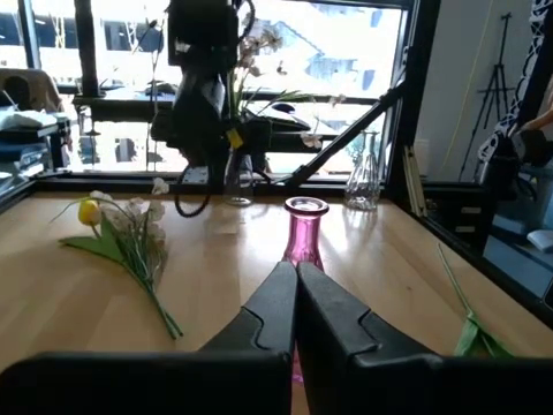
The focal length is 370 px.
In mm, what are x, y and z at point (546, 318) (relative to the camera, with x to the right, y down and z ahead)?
(301, 124, 423)

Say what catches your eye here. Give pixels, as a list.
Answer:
- pink vase (304, 232)

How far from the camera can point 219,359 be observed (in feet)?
0.115

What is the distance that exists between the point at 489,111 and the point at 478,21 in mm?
802

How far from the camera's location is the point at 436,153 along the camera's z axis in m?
3.591

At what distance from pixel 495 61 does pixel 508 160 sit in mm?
3248

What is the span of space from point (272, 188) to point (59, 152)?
1950 millimetres

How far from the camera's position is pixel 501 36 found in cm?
338.3

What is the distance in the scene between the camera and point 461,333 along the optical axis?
39.3cm

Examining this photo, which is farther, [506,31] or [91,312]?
[506,31]

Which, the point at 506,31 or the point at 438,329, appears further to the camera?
the point at 506,31

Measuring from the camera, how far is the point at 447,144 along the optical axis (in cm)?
359.6

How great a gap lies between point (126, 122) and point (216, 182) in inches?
19.35

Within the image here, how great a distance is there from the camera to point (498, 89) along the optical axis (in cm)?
351.2

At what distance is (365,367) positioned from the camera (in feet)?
0.177

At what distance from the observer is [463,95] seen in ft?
11.499

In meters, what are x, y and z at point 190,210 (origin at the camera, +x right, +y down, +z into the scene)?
(-0.157, 0.005, 0.674)

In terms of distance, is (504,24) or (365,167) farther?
(504,24)
